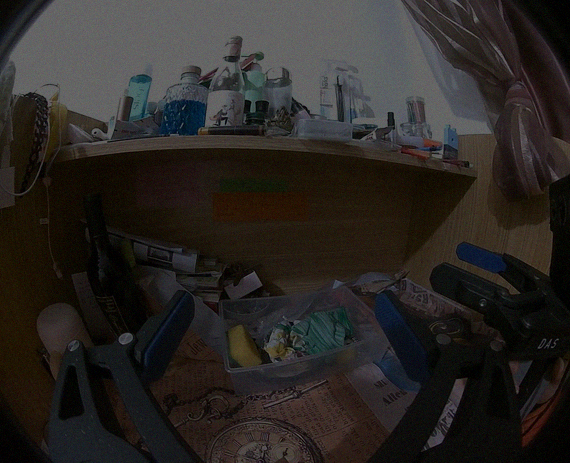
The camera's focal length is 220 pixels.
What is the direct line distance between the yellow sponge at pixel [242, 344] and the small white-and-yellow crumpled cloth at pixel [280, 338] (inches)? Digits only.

2.1

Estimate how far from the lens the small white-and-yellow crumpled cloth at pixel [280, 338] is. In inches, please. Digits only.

10.9

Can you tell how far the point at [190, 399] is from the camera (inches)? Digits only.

8.6

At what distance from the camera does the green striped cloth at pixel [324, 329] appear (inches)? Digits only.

11.5

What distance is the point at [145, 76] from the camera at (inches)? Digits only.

9.7

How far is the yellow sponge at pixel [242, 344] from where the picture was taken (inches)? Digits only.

9.8

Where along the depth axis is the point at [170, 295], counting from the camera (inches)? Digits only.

12.3

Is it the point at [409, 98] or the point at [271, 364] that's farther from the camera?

point at [409, 98]

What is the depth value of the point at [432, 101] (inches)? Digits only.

17.0

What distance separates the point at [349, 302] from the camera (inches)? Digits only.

16.2

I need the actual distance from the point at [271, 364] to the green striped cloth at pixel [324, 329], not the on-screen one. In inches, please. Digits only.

3.8

